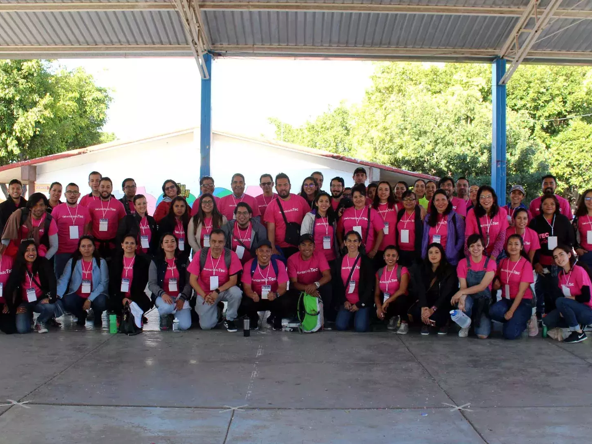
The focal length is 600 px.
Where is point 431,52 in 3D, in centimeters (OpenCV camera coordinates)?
(240, -301, 1060)

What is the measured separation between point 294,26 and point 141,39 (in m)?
2.65

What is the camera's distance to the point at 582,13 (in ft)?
30.6

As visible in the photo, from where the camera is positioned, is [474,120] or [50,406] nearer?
[50,406]

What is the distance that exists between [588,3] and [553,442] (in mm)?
8462

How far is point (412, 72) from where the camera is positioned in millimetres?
30807

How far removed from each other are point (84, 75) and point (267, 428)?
2455 centimetres

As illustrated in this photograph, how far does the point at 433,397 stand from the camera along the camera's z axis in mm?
4175

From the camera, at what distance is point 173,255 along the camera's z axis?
667 cm

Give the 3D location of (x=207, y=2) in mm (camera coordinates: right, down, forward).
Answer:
(-1366, -3406, 9317)

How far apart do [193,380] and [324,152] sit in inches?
441

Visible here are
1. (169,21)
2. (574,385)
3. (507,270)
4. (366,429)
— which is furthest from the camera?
(169,21)

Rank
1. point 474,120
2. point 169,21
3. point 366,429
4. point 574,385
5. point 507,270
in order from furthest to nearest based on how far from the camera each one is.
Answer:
point 474,120
point 169,21
point 507,270
point 574,385
point 366,429

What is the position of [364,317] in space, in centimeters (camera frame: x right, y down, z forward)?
(73, 103, 646)

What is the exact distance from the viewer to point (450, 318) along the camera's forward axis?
636 cm

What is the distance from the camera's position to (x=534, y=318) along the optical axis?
6.43 meters

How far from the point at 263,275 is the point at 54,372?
2.43 meters

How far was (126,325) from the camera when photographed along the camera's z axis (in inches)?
249

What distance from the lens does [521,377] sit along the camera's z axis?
4660 mm

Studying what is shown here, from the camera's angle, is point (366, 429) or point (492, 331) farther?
point (492, 331)

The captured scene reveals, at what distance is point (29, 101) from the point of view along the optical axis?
62.5 ft

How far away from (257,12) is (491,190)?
5179mm
